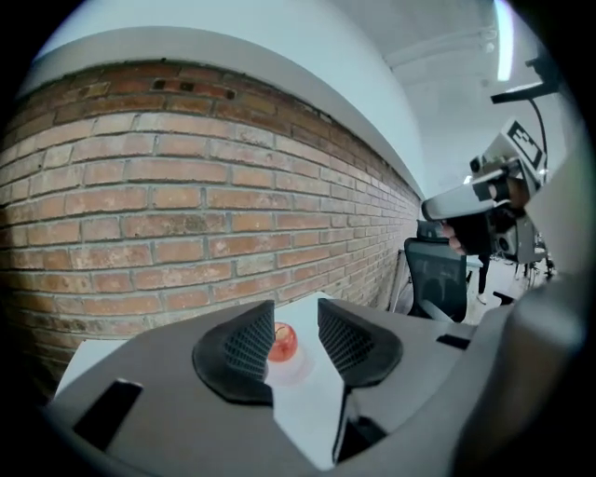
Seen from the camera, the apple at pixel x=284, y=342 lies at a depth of 225 millimeters.
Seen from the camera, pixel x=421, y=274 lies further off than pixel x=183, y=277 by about 386 millimeters.
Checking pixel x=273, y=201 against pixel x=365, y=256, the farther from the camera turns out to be pixel x=365, y=256.
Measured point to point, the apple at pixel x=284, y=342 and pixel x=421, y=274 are 860 millimeters apart.
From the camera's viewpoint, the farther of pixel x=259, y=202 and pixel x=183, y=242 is pixel x=259, y=202.
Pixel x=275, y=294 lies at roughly 411 millimeters from the camera.
